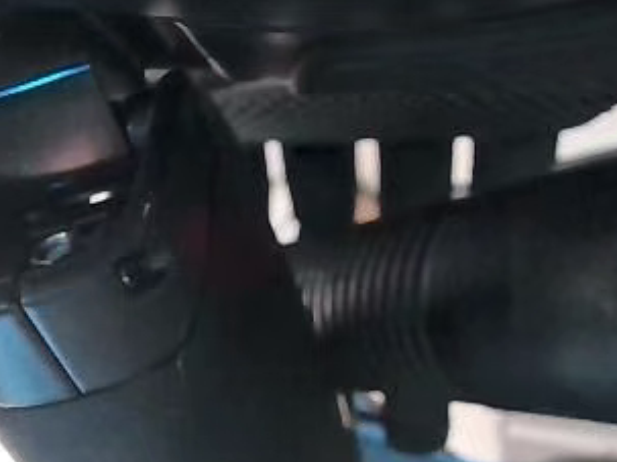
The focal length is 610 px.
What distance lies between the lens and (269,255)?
0.072 metres

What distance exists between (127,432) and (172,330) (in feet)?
0.043

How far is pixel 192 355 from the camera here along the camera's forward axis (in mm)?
62

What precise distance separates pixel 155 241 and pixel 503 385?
0.158 ft

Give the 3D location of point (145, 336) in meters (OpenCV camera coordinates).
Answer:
(-0.016, 0.010, 0.060)

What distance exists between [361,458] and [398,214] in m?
0.038

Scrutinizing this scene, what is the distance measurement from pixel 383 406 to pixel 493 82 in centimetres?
5.2

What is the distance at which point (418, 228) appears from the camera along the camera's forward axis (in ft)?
0.292

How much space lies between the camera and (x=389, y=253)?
8.9cm

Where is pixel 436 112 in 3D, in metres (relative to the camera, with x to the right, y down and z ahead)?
(0.015, -0.013, 0.074)

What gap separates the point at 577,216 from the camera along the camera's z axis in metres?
0.075

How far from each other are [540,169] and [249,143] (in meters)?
0.049

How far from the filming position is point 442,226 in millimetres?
87

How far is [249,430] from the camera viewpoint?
69 millimetres

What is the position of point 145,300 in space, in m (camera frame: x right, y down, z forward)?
(-0.015, 0.007, 0.059)

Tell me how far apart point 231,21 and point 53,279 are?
0.027 metres

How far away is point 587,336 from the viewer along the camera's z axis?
70mm

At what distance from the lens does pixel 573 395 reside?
73mm
